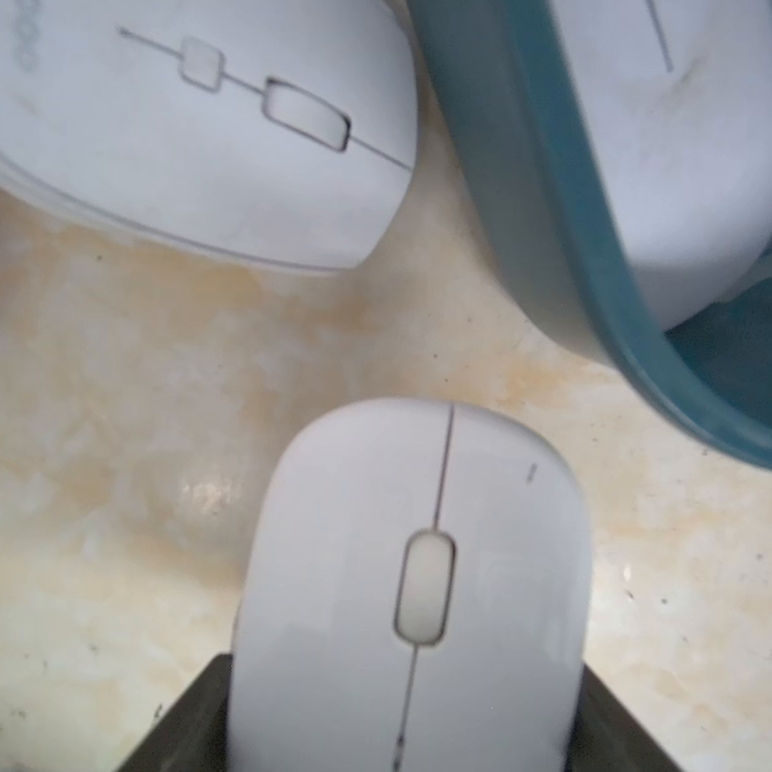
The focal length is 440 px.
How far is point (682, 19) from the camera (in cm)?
8.7
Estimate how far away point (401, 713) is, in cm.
7.0
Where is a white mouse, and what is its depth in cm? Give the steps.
Pixel: (414, 610)
Edges: (244, 589), (588, 604)
Size in the image = sqrt((588 - 244)^2 + (604 - 589)^2) = 344 px
Actual size: about 5.6 cm
Distance from the camera = focal length * actual size / size in the image = 440 * 5.6 / 344 = 7.2 cm
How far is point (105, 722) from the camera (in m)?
0.132
